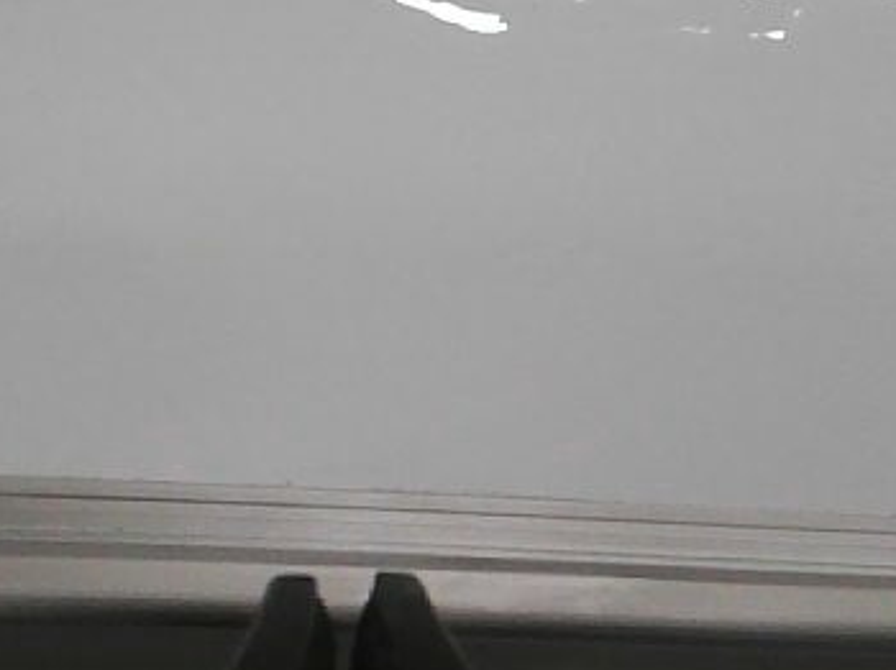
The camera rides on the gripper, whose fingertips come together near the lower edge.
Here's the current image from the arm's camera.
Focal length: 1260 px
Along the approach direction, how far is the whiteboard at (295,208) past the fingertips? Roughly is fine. Roughly 3 in ahead of the tips.
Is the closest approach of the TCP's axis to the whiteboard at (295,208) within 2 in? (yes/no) yes
